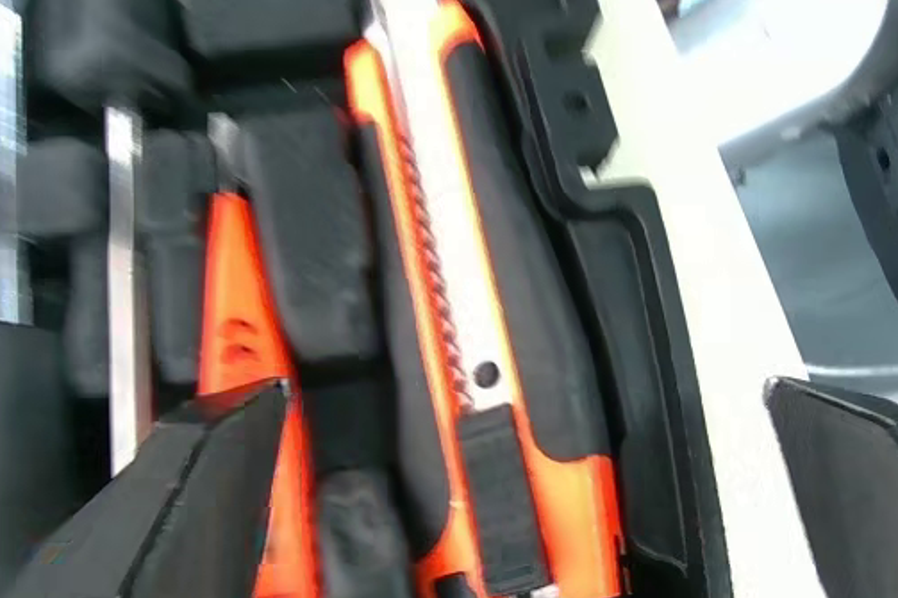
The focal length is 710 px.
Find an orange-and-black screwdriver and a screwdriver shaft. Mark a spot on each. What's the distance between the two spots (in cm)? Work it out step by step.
Orange-and-black screwdriver: at (502, 436), depth ≈ 11.9 cm
Screwdriver shaft: at (129, 356), depth ≈ 12.5 cm
Offset across the image ≈ 6.8 cm
Depth offset = 12.5 − 11.9 = 0.6 cm
Total distance = √(offset across the image² + depth offset²) = √(6.8² + 0.6²) = 6.8 cm
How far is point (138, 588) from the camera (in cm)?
6.0
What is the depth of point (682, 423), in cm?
12.1
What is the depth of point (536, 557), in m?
0.112
